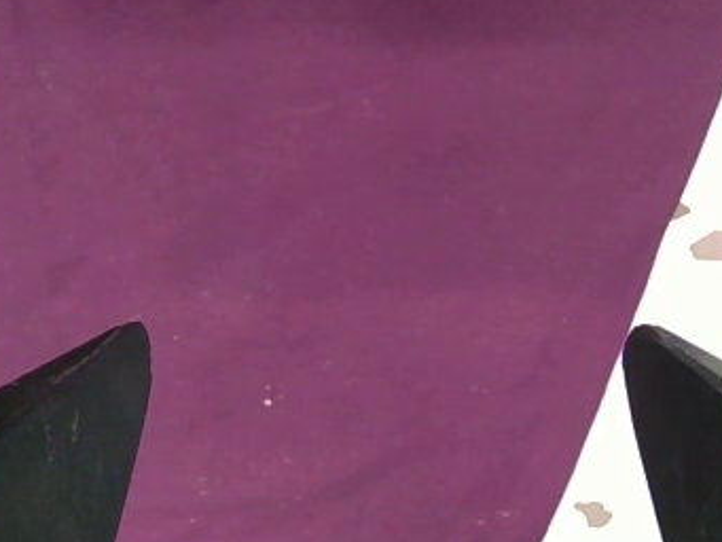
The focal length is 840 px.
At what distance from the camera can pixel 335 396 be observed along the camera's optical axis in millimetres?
286

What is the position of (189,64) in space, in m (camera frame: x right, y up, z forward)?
(-0.044, 0.054, 0.216)

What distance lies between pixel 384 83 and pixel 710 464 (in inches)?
5.44

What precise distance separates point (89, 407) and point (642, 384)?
0.286 ft

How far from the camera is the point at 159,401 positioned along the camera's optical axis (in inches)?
11.35

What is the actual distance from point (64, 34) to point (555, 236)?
0.146 m

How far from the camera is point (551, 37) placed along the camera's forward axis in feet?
0.684

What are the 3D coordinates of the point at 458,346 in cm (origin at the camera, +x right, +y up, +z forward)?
(3.2, -2.4, 27.1)

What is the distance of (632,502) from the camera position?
1.045ft

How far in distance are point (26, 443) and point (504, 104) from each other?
156 millimetres

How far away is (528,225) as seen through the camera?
0.796 feet

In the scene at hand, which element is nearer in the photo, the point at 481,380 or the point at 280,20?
the point at 280,20

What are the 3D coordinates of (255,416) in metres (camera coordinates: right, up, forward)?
(-0.036, -0.050, 0.292)

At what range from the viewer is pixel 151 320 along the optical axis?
0.267 meters

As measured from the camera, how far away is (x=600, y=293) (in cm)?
25.7

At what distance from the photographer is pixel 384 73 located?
21.6cm

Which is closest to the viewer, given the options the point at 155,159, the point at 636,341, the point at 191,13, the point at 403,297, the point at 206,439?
the point at 636,341

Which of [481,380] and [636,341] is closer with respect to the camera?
[636,341]

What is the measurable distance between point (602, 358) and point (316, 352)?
94mm

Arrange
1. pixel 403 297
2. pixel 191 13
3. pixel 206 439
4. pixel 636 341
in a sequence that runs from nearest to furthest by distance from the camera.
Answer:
1. pixel 636 341
2. pixel 191 13
3. pixel 403 297
4. pixel 206 439

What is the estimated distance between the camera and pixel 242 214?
0.243m

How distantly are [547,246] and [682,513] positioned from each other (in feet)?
0.442

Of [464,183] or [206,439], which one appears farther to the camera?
[206,439]
